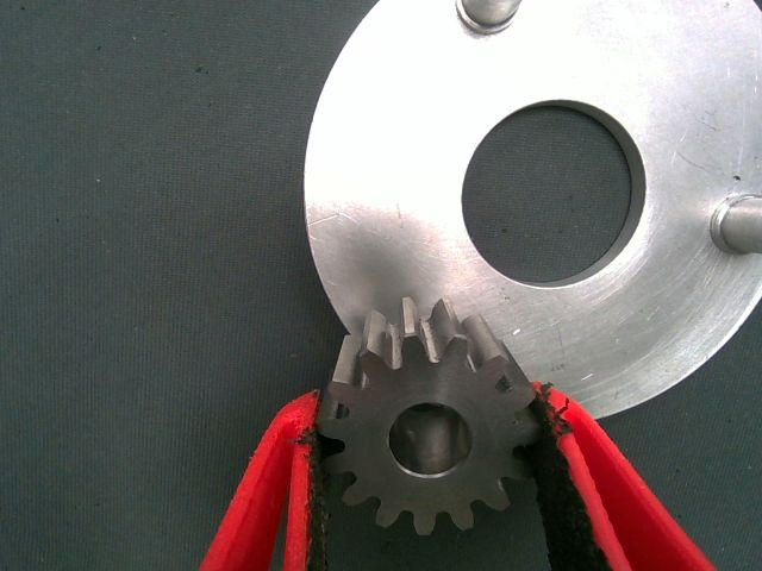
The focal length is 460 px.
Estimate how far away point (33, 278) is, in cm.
13.6
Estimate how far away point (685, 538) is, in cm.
6.2
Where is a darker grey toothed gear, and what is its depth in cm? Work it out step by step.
Location: (437, 374)
Edges: (410, 511), (452, 312)
Apparent size = √((452 − 410)² + (511 − 312)²) = 203 px
Physical size ≈ 3.9 cm
Depth = focal length × physical size / apparent size = 460 × 3.9 / 203 = 8.8 cm
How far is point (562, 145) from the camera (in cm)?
12.7
